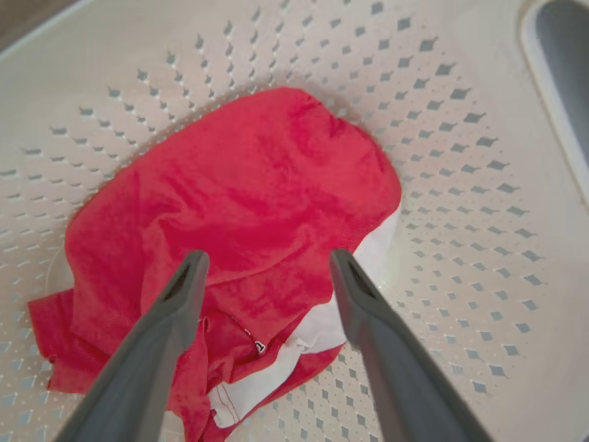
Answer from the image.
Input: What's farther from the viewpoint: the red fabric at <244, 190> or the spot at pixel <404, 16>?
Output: the red fabric at <244, 190>
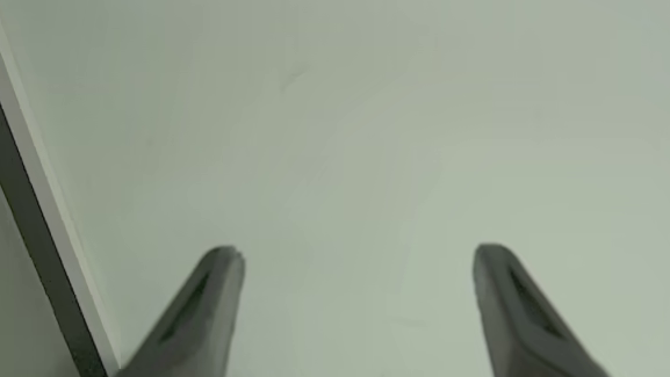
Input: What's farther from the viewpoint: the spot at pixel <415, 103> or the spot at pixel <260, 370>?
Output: the spot at pixel <260, 370>
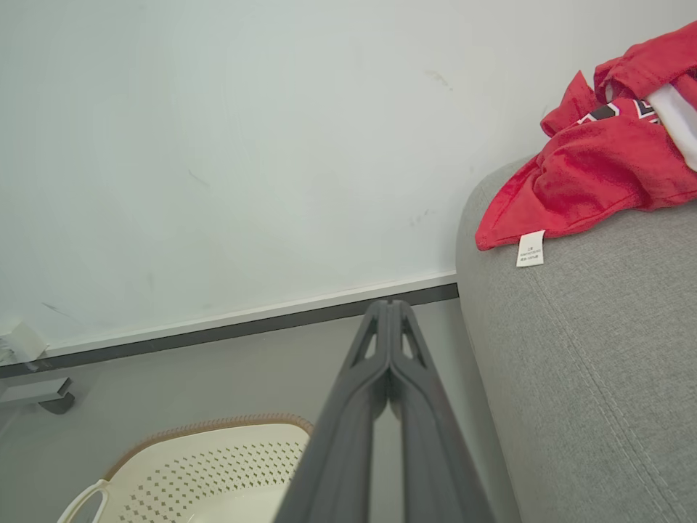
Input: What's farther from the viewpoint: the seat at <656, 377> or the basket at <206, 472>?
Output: the basket
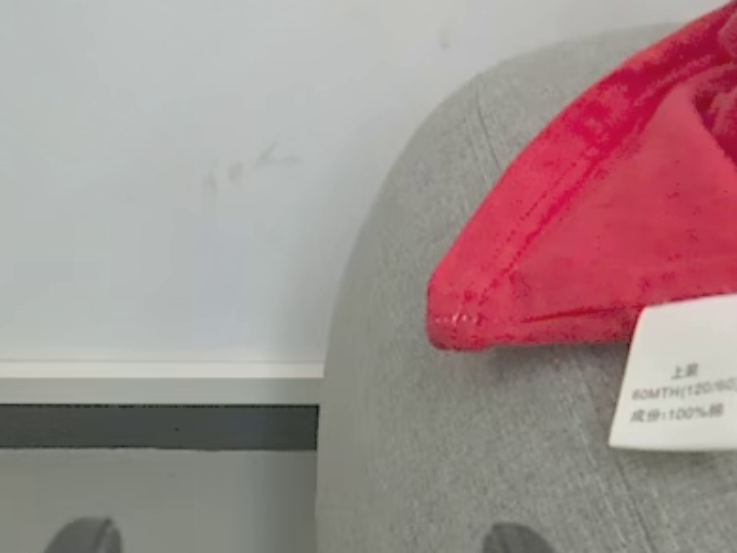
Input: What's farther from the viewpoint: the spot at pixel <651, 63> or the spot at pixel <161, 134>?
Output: the spot at pixel <161, 134>
